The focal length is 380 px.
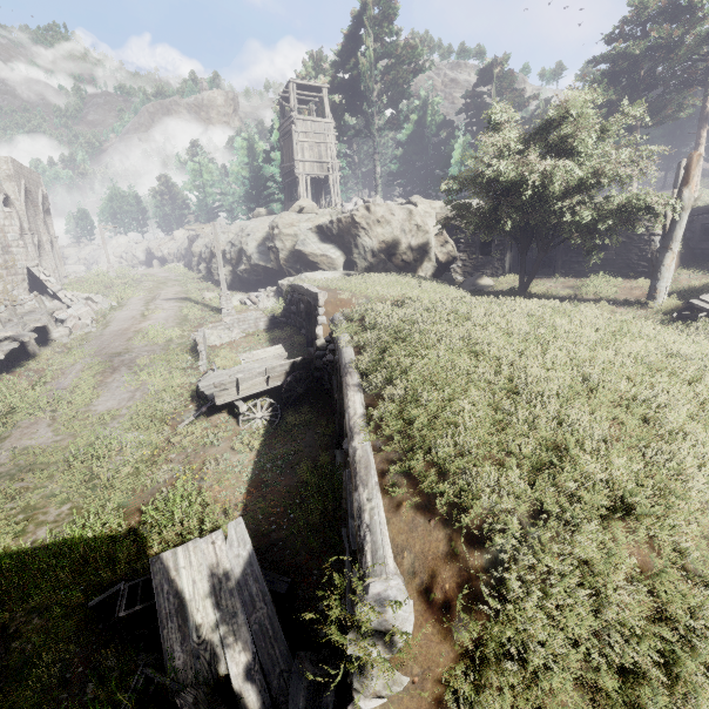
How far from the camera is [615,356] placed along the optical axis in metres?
5.47

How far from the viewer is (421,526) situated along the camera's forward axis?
3.39 meters

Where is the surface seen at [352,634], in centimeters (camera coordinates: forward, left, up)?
(284, 1, -213)

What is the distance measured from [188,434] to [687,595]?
10.0 meters

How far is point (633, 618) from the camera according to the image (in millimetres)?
2859

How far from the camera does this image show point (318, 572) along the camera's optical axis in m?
6.31

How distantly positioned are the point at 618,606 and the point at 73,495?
9.59 meters

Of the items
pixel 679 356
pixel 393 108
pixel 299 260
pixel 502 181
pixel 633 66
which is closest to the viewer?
pixel 679 356

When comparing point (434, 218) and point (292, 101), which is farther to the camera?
point (292, 101)

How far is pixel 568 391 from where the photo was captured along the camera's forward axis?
14.6 feet

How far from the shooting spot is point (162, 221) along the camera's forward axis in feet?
243

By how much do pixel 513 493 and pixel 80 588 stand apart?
6904 mm

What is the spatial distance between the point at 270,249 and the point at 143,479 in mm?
17186

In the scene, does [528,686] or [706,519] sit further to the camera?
[706,519]

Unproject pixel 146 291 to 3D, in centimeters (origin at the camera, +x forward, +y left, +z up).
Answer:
(2572, 1411, 427)

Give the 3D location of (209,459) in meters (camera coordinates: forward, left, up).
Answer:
(8.94, 3.43, -2.49)

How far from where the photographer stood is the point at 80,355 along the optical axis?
15071 mm

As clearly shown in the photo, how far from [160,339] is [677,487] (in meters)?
17.5

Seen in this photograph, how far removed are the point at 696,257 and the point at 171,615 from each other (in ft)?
72.9

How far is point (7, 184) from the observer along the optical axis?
26.4m

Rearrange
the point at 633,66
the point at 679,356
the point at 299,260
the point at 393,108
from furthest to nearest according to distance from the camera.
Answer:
the point at 393,108, the point at 633,66, the point at 299,260, the point at 679,356

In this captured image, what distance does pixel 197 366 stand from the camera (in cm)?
1430

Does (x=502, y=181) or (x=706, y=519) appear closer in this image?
(x=706, y=519)
